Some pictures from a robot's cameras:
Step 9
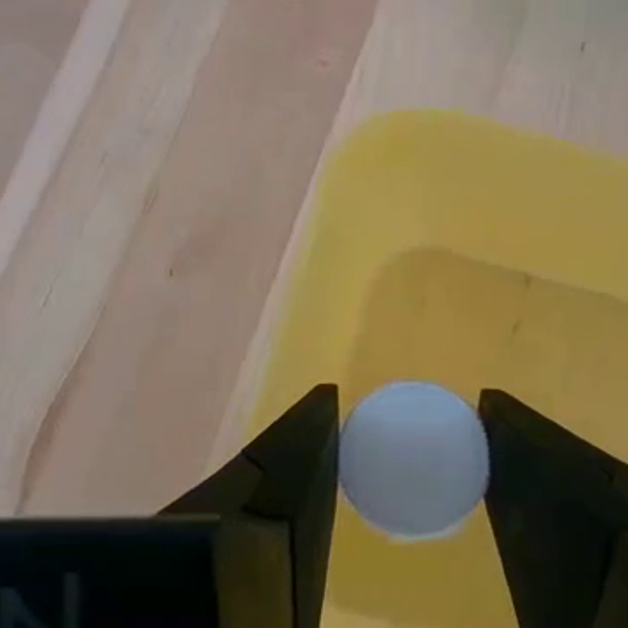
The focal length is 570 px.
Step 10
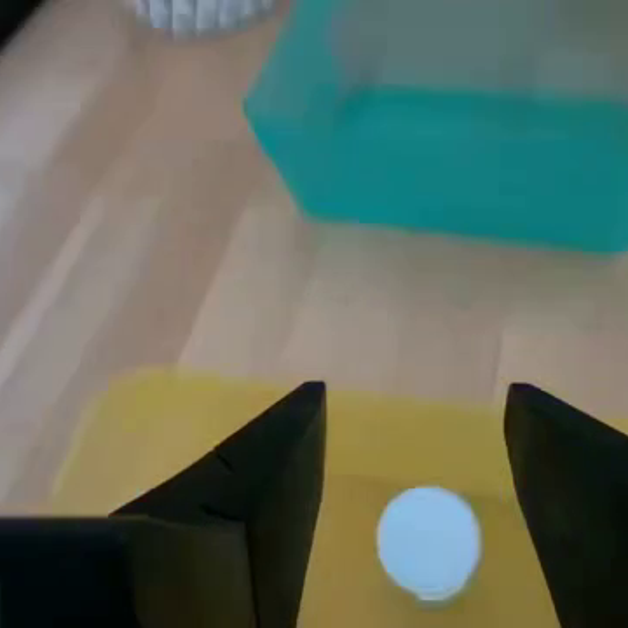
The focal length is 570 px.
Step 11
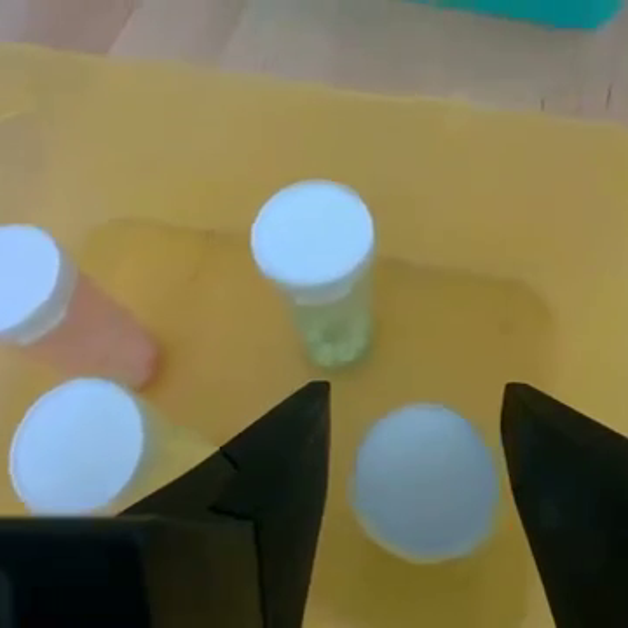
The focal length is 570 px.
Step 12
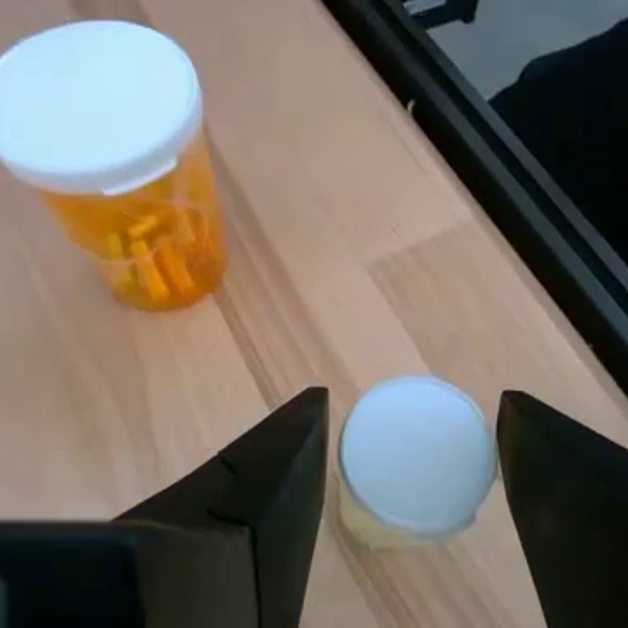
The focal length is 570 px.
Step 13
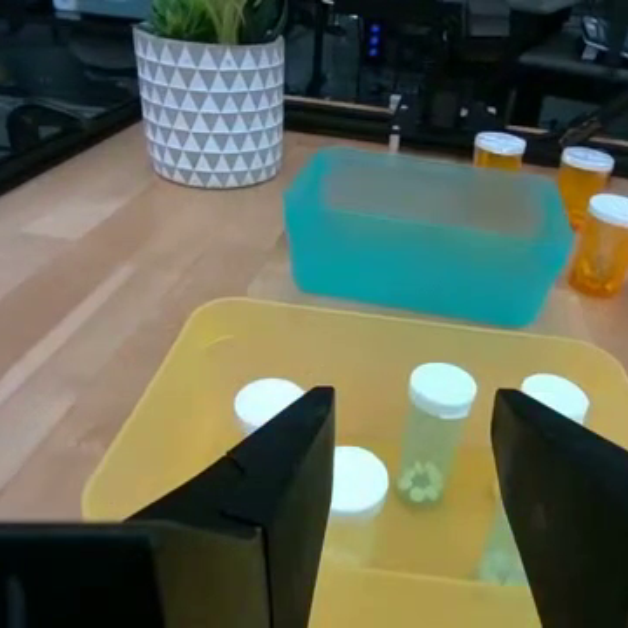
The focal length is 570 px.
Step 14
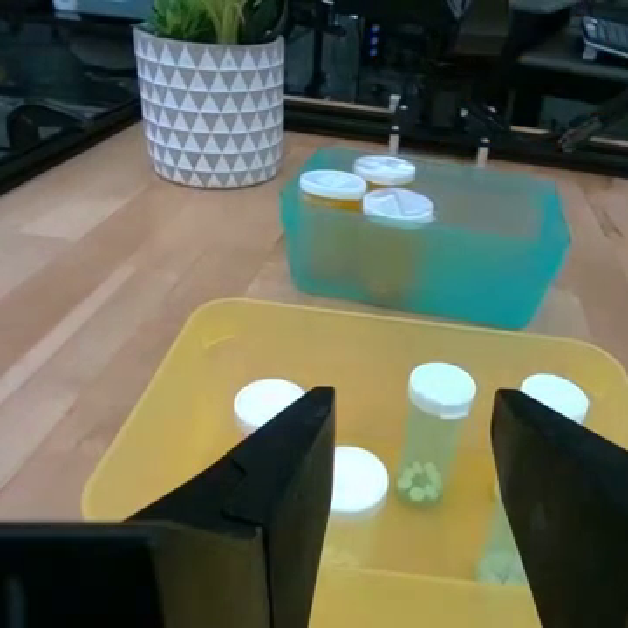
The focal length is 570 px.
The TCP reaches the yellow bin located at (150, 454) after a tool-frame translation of 0.089m left, 0.061m down and 0.081m forward.
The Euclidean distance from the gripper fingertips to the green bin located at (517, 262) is 0.265m.
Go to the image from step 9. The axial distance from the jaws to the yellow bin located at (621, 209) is 0.082m.
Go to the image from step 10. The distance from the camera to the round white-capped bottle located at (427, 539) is 0.144m.
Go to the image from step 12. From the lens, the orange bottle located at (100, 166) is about 0.115m away.
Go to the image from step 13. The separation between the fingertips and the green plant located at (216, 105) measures 0.450m.
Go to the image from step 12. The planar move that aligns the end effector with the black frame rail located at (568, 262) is 0.056m right and 0.010m up.
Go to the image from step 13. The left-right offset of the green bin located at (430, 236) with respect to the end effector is 0.030m right.
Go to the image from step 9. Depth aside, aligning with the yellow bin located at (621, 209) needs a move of 0.071m right and 0.028m up.
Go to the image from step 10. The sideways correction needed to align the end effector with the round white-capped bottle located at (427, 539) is 0.006m right.
